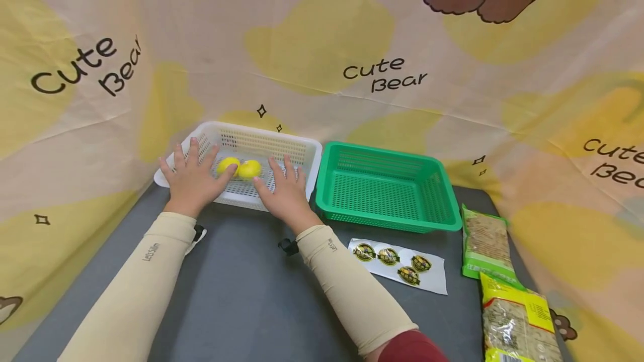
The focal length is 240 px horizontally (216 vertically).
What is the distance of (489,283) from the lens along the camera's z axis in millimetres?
535

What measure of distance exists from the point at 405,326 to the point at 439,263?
30.2 centimetres

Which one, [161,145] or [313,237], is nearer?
[313,237]

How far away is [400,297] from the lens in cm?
52.7

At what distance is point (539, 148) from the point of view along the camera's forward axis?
0.61 m

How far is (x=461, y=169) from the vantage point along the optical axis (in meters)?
0.74

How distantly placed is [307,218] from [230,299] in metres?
0.23

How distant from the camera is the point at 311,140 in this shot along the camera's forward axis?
68.8cm

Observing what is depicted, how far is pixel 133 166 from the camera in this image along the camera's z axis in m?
0.53

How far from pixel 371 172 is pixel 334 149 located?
0.16 m

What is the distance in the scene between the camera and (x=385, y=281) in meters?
0.54

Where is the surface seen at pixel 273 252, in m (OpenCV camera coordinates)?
(-0.111, 0.171, 0.511)

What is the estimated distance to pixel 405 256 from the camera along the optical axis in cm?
58.9

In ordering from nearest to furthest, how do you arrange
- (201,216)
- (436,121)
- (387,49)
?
1. (387,49)
2. (201,216)
3. (436,121)

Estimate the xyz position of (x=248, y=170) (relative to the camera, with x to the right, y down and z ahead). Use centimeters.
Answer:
(-21.1, -2.9, 65.4)

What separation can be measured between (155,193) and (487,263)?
862 mm

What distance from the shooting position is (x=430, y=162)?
699mm

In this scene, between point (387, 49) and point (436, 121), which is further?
point (436, 121)

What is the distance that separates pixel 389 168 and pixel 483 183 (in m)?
0.33

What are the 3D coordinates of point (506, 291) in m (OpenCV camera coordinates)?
(0.395, 0.269, 0.517)

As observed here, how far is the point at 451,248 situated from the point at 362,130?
426 mm

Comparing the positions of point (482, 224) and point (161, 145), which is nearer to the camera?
point (161, 145)

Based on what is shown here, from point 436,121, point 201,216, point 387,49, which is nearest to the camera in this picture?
point 387,49
